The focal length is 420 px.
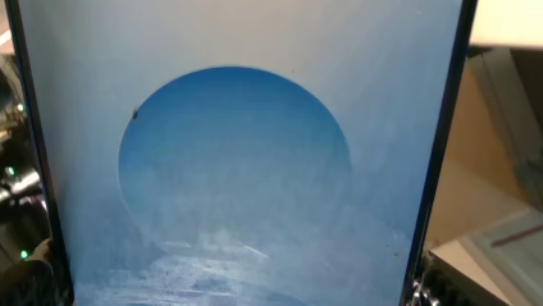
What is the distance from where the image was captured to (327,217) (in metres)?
0.085

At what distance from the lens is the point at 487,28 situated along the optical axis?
77.9 cm

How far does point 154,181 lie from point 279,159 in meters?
0.025

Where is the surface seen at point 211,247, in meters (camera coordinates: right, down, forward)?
(-0.013, 0.020, 0.088)

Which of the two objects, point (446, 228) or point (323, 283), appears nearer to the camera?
point (323, 283)

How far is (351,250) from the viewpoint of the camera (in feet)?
0.291

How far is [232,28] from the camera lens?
0.069 metres

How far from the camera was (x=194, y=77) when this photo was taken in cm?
7.2

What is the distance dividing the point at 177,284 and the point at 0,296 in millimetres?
35

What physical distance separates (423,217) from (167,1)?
63mm

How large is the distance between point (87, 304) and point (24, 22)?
63 millimetres

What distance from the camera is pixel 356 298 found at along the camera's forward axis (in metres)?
0.094

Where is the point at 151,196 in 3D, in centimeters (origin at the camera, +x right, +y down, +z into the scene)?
(-2.4, 0.9, 8.2)

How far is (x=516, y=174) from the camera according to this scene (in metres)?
0.996

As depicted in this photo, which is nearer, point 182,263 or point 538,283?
point 182,263

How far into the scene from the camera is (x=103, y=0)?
6.6 cm

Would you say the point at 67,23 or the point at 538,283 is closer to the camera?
the point at 67,23

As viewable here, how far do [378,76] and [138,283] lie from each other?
2.62 inches

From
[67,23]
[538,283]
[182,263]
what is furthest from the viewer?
[538,283]

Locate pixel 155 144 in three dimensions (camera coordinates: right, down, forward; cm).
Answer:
(-2.2, -0.2, 7.7)

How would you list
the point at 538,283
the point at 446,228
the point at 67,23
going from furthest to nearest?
1. the point at 538,283
2. the point at 446,228
3. the point at 67,23

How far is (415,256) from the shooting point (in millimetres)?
91

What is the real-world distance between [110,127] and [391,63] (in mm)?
52
